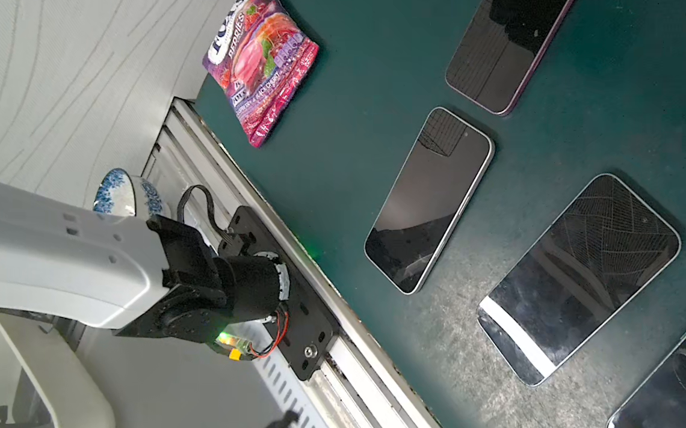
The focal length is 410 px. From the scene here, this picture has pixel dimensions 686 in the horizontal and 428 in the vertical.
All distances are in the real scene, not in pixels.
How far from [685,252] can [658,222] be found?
2.4cm

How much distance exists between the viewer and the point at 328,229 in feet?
1.427

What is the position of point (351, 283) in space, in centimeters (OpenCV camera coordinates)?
(1.2, 6.3, 40.9)

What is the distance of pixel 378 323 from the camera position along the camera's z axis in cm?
38.2

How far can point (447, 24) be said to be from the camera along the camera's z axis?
352mm

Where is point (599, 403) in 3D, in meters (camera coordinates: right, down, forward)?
(0.174, 0.123, 0.245)

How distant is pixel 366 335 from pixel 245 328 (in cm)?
16.1

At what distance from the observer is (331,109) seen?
1.460ft

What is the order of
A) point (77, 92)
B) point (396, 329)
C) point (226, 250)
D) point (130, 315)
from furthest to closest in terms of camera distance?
point (77, 92), point (226, 250), point (396, 329), point (130, 315)

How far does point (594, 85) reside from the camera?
260mm

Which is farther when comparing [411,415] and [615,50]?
[411,415]

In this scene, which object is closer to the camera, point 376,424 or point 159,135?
point 376,424

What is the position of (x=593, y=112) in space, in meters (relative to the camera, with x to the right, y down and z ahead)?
(0.180, -0.070, 0.259)

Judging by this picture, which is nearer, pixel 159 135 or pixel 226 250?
pixel 226 250

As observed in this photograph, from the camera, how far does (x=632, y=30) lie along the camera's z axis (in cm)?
24.4

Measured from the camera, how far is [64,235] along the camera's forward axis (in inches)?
11.62

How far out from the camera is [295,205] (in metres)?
0.472

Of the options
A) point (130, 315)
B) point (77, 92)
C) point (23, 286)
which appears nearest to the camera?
point (23, 286)

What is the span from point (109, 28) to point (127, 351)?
41.1cm

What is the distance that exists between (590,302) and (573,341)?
29 mm

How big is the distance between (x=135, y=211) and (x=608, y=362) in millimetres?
563

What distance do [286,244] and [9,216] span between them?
0.749ft

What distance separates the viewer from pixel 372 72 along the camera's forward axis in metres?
0.409
